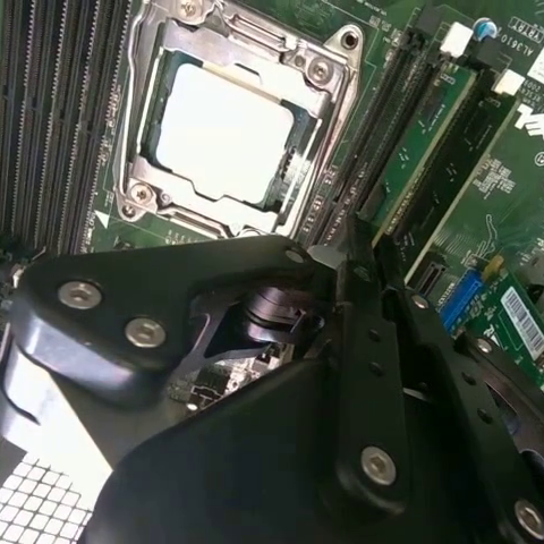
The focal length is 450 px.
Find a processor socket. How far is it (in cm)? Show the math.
Location: (243, 108)
Endpoints: (134, 104), (337, 141)
Apparent size = sqrt((337 - 134)**2 + (141 - 104)**2) = 206 px
Actual size ~ 7.4 cm
Distance from the camera = focal length * actual size / apparent size = 450 * 7.4 / 206 = 16.2 cm
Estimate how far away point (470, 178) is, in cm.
13.9
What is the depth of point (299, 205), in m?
0.178
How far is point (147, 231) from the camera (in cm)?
18.9
